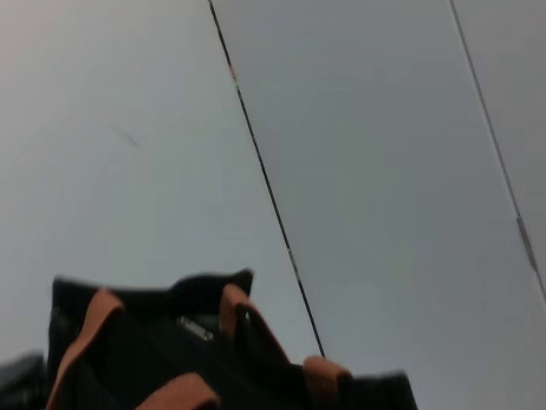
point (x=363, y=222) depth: 77.0 cm
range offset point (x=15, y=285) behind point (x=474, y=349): 10.8 cm
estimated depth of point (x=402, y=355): 77.1 cm
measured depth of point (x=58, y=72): 83.4 cm
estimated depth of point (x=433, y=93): 64.1 cm
